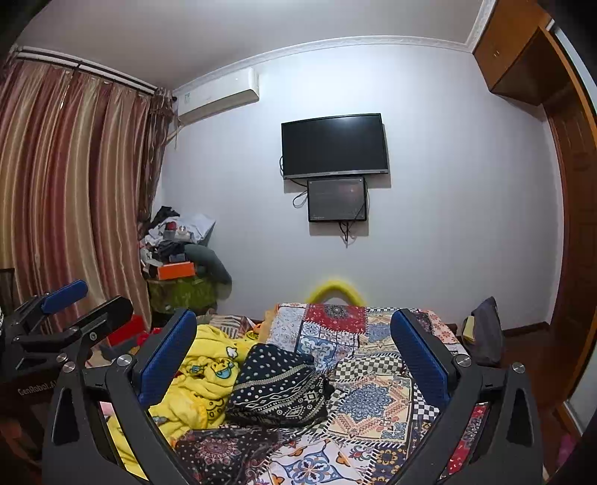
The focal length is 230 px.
**At what distance from the camera does the surface at [420, 121] appear?**
around 129 centimetres

**Depth to the surface at [159, 275], please.**
around 141 centimetres

**Check whether the distance from the camera to the surface at [153, 282] exceeds 100 centimetres. Reply YES or NO.**
YES

**depth of the surface at [369, 303]**
around 156 centimetres

**Could you estimate how far the surface at [328, 296] is from the camera?**
around 163 centimetres

